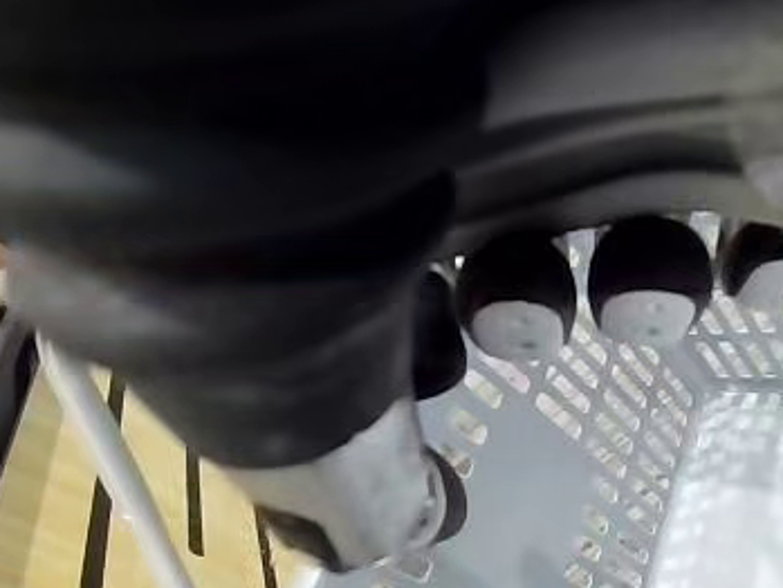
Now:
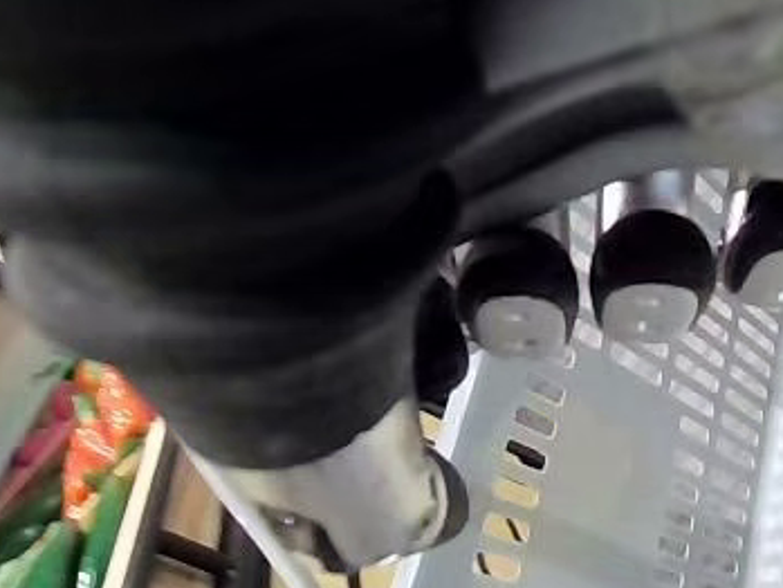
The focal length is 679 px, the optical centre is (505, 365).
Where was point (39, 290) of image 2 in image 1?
on the gripper
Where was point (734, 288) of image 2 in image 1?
on the gripper
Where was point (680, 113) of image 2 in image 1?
on the gripper
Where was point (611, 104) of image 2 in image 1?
on the gripper
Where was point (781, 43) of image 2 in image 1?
moved
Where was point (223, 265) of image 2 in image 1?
on the gripper
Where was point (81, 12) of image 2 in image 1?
on the gripper
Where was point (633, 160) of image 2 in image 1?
on the gripper
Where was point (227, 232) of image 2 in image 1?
on the gripper
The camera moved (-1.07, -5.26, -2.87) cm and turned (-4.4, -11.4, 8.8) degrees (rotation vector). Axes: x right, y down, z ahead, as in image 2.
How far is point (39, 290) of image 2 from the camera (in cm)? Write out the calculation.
Same point in image 1: it moves with the camera, so can't triangulate
Estimated depth ≈ 6.4 cm
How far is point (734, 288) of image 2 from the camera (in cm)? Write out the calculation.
Same point in image 1: it moves with the camera, so can't triangulate
Estimated depth ≈ 11.0 cm
